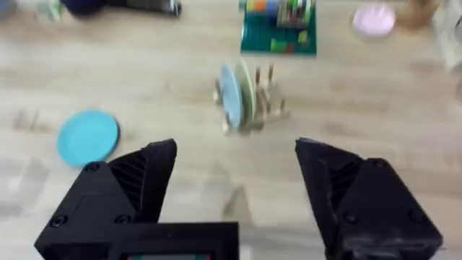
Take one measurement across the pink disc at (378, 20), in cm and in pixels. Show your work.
Physical size ≈ 8.4 cm
Edge pixels: (353, 20), (395, 20)
Size in the image = 395 − 353 = 42 px
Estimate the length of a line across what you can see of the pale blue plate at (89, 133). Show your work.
Physical size ≈ 11.6 cm
Edge pixels: (57, 146), (117, 128)
Size in the image = √((117 − 57)² + (146 − 128)²) = 63 px
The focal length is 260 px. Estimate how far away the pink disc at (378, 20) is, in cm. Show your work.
Distance = focal length × physical size ÷ size in the image = 260 × 8.4 ÷ 42 = 52.0 cm
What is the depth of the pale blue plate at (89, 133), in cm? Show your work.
Distance = focal length × physical size ÷ size in the image = 260 × 11.6 ÷ 63 = 47.9 cm
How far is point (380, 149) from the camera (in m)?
0.470
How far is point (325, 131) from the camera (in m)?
0.488
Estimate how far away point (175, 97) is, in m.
0.530
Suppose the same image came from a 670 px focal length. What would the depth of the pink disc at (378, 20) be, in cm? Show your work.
Distance = focal length × physical size ÷ size in the image = 670 × 8.4 ÷ 42 = 134.0 cm
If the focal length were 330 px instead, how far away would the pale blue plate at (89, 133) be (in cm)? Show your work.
Distance = focal length × physical size ÷ size in the image = 330 × 11.6 ÷ 63 = 60.8 cm
